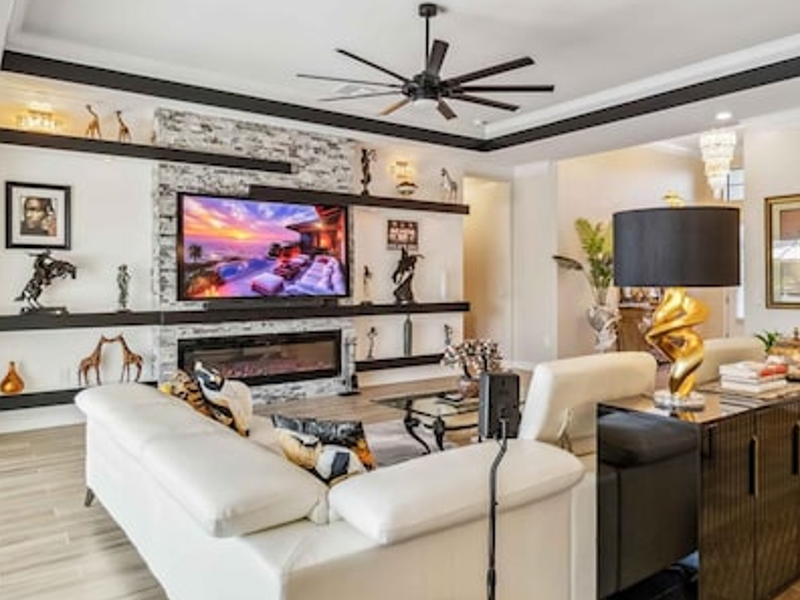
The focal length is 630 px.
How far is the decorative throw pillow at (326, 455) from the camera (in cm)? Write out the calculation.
Edges: (276, 441), (368, 469)
True size ≈ 33.0 cm
Size in pixels = √((368 − 276)² + (469 − 441)²) = 96 px
Distance = focal length × true size ÷ size in pixels = 630 × 33.0 ÷ 96 = 216.6 cm
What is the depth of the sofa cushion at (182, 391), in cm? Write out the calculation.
Edges: (158, 385), (211, 414)
True size ≈ 29.2 cm
Size in pixels = √((211 − 158)² + (414 − 385)²) = 60 px
Distance = focal length × true size ÷ size in pixels = 630 × 29.2 ÷ 60 = 306.6 cm
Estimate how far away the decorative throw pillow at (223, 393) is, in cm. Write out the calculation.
Edges: (194, 363), (252, 423)
True size ≈ 40.4 cm
Size in pixels = √((252 − 194)² + (423 − 363)²) = 83 px
Distance = focal length × true size ÷ size in pixels = 630 × 40.4 ÷ 83 = 306.7 cm
